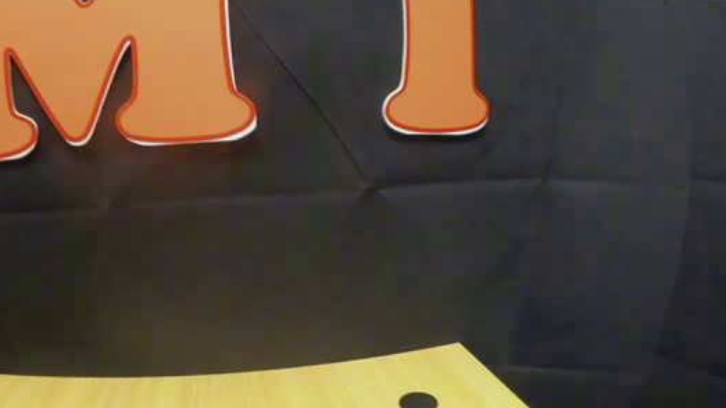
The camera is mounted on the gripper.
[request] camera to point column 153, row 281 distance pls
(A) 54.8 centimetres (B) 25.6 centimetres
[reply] (A) 54.8 centimetres
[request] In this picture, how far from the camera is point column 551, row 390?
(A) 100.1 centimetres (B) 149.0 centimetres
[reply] (A) 100.1 centimetres
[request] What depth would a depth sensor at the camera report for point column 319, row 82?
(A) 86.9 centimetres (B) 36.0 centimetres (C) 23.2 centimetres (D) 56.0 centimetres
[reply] (D) 56.0 centimetres
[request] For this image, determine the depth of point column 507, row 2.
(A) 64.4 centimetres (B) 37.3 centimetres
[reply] (A) 64.4 centimetres
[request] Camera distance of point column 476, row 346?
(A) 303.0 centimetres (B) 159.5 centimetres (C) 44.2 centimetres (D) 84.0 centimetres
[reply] (D) 84.0 centimetres
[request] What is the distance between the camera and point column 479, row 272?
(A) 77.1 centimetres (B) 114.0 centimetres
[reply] (A) 77.1 centimetres
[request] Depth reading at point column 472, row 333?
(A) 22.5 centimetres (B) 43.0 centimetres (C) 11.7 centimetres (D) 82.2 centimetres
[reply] (D) 82.2 centimetres
